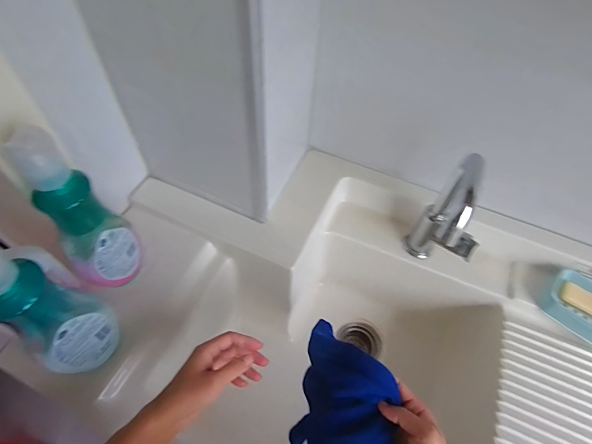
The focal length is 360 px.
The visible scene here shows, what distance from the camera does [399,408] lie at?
1.243 ft

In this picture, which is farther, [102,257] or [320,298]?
[320,298]

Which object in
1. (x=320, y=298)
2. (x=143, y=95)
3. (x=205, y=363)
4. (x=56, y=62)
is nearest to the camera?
(x=205, y=363)

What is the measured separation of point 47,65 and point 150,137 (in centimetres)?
24.6

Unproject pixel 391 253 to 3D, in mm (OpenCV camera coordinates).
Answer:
(184, 62, 704)

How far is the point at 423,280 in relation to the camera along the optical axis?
701 millimetres

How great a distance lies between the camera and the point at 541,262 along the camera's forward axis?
658 millimetres

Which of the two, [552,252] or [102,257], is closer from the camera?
[102,257]

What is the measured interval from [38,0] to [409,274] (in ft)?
2.282

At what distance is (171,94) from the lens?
67.9 cm

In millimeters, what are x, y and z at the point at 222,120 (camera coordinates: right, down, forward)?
(-162, -223, 788)

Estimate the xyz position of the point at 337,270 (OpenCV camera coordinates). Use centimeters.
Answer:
(8.4, 9.9, 73.6)

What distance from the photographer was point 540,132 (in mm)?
710

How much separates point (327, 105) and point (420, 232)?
28.8 cm

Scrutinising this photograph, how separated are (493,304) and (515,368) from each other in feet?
0.363

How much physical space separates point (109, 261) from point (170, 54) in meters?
0.373

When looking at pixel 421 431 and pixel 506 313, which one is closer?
pixel 421 431

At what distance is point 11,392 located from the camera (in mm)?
1223

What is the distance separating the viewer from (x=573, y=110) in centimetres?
68.1

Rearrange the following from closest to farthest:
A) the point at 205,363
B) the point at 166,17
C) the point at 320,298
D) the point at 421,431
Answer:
the point at 421,431
the point at 205,363
the point at 166,17
the point at 320,298

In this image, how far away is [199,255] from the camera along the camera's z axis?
61.7 cm

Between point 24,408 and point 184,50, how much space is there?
53.53 inches

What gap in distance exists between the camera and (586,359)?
0.586m
